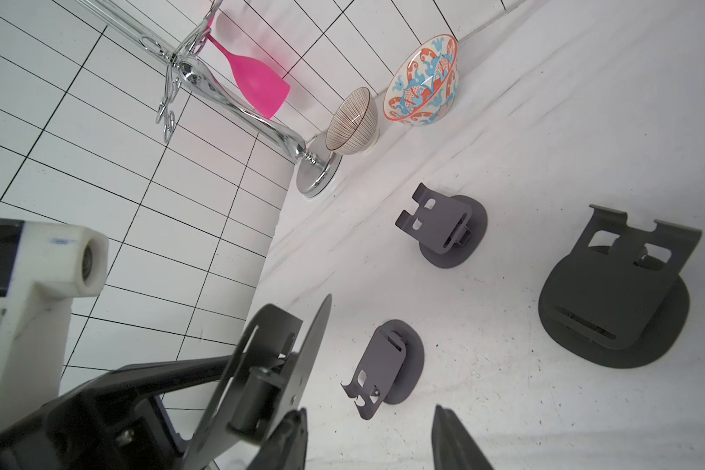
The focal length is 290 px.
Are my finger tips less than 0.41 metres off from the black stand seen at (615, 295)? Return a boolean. true
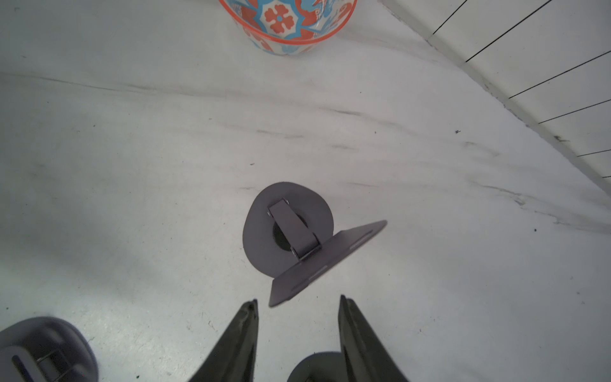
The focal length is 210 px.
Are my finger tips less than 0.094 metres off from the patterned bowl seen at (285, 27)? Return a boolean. false
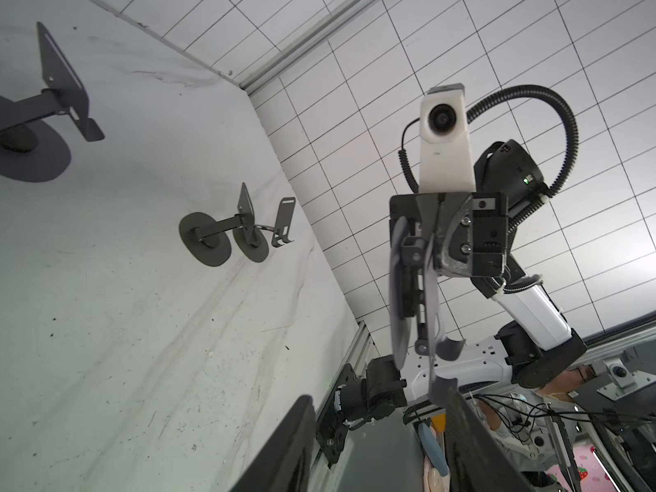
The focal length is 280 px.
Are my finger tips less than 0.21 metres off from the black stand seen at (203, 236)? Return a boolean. false
